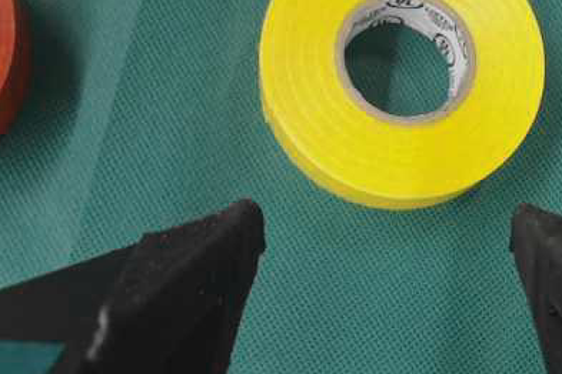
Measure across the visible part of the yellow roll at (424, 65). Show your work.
Real size ≈ 7.3 cm
Endpoints: (259, 65), (545, 65)
Size in the image = 545 − 259 = 286 px
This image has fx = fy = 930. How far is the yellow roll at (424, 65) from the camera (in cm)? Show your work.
Depth = focal length × real size ÷ size in the image = 930 × 7.3 ÷ 286 = 23.7 cm
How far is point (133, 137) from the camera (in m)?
0.239
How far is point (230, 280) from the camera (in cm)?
13.6
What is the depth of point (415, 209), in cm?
24.7
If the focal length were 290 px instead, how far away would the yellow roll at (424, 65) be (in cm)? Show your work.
Depth = focal length × real size ÷ size in the image = 290 × 7.3 ÷ 286 = 7.4 cm
